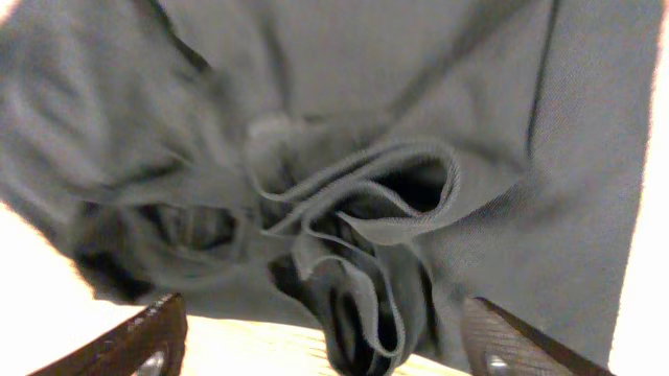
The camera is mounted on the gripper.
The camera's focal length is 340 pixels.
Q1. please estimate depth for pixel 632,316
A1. 16.8cm

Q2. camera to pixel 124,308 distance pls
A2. 30.0cm

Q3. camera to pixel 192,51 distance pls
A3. 20.0cm

